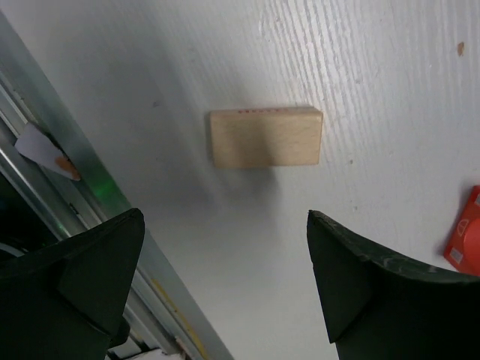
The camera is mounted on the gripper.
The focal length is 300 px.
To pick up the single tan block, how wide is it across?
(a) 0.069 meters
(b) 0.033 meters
b
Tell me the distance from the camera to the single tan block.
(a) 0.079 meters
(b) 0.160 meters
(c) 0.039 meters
b
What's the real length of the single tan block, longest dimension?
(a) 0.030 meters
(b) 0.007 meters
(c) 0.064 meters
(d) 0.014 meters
c
